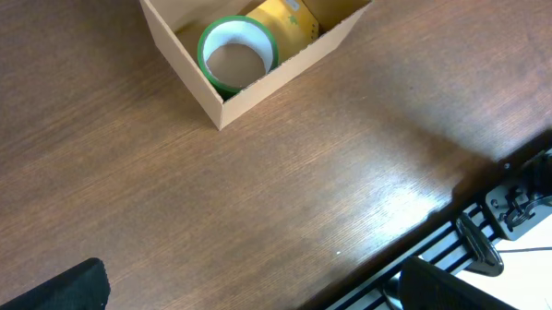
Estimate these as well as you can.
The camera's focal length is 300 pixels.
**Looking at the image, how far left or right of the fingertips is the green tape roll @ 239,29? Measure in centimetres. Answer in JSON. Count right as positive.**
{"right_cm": -2.1}

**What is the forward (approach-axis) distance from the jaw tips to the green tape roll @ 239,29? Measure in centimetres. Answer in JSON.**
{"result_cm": 31.3}

